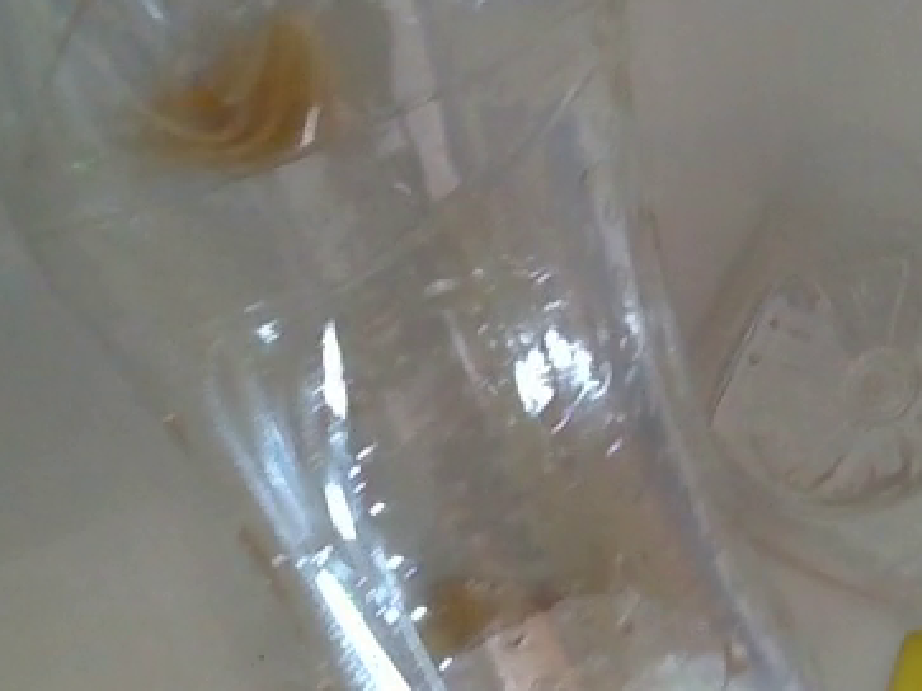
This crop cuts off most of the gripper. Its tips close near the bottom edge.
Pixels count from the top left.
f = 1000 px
Taken left-right from the claw, the bottle near [308, 92] is located 1.3 cm left.
The fingertips would come level with the bottle near [308, 92] after a forward move of 5.9 cm.
Per the wrist feed, pointing the jaws at the bottle near [308, 92] needs a move up.
